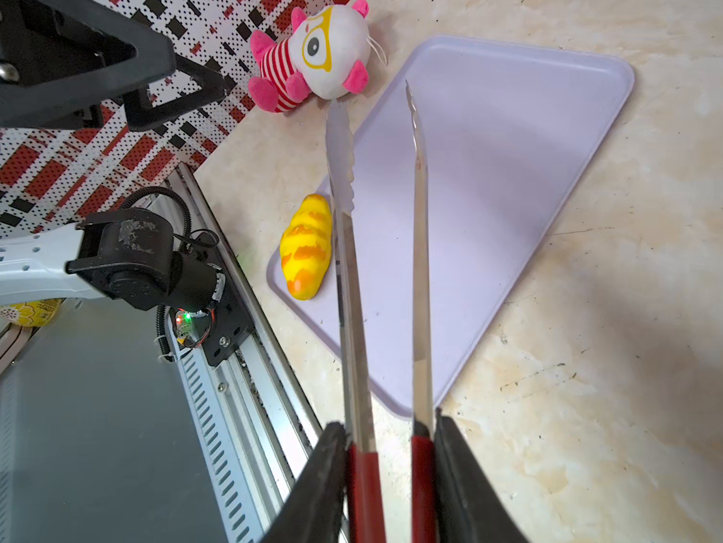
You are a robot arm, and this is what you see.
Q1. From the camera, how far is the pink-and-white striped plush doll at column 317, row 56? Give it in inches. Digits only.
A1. 16.7

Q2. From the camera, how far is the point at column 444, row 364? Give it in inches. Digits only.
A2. 11.1

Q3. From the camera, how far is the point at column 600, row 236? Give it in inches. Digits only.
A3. 10.0

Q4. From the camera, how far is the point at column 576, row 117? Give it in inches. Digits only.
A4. 11.6

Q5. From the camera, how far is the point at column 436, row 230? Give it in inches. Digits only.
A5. 13.0

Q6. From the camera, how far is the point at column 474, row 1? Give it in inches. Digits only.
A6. 16.4

